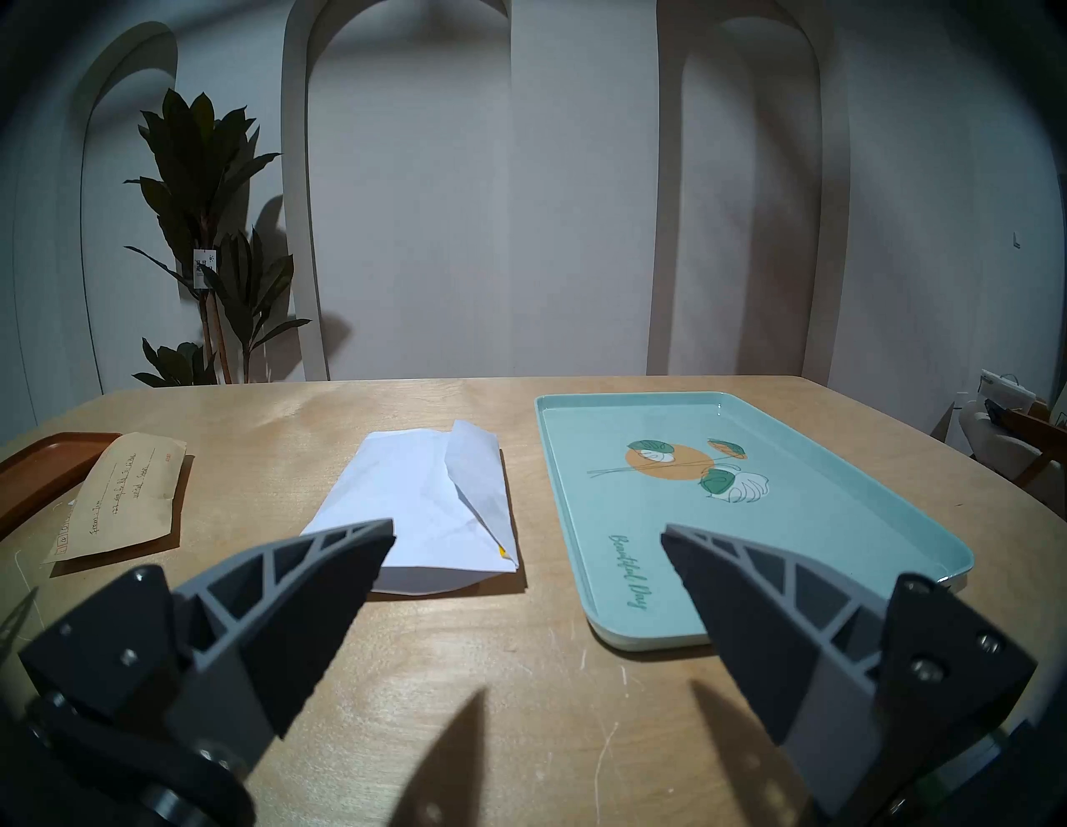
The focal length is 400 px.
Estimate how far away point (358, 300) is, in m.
1.586
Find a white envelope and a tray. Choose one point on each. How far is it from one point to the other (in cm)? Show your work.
White envelope: at (435, 480), depth ≈ 25.2 cm
Tray: at (639, 463), depth ≈ 33.6 cm
Offset across the image ≈ 15.1 cm
Depth offset = 33.6 - 25.2 = 8.4 cm
Distance = √(offset across the image² + depth offset²) = √(15.1² + 8.4²) = 17.3 cm
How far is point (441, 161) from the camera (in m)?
1.439
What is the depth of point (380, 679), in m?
0.156
